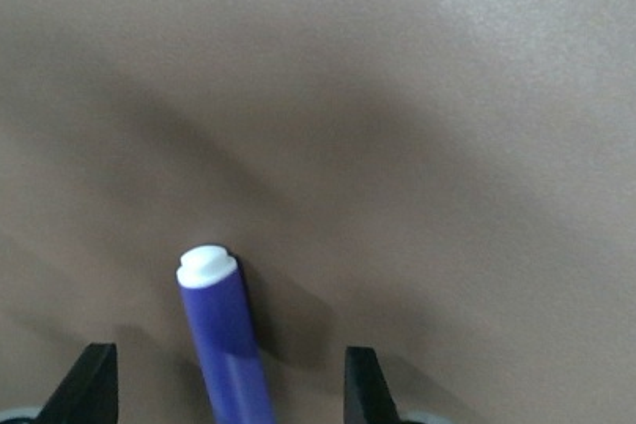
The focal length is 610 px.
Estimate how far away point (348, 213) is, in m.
0.152
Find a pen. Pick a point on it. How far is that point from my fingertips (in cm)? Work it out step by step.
Where the fingertips would meet: at (229, 376), depth ≈ 16.4 cm
Pen: at (229, 358), depth ≈ 15.5 cm
Ahead = object depth - fingertip depth = 15.5 - 16.4 = -0.9 cm
Right of the fingertips ≈ 0.0 cm
Down from the fingertips ≈ -0.8 cm
Total distance = sqrt(ahead^2 + right^2 + down^2) = sqrt((-0.9)^2 + 0.0^2 + (-0.8)^2) = 1.2 cm
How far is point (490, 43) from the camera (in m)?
0.138
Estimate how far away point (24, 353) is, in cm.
17.2
